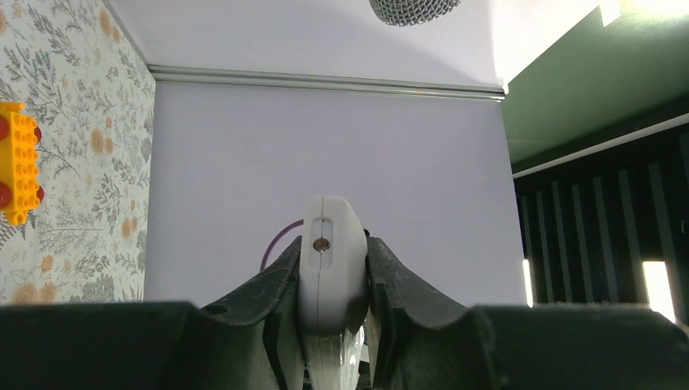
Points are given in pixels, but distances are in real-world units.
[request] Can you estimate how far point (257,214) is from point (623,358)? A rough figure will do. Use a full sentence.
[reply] Point (623,358) and point (257,214) are 0.84 m apart.
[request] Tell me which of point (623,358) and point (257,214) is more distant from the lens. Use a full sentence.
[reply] Between point (623,358) and point (257,214), the one lying at greater depth is point (257,214).
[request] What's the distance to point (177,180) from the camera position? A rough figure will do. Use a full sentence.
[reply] From where the picture was taken, point (177,180) is about 0.82 m away.
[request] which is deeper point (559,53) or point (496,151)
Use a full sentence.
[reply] Of the pair point (559,53) and point (496,151), the one farther out is point (559,53).
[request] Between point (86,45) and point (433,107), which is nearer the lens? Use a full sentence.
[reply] In the depth comparison of point (433,107) and point (86,45), the closer one is point (86,45).
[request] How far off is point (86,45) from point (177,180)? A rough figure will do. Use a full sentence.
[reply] The segment joining point (177,180) and point (86,45) has a length of 0.36 m.
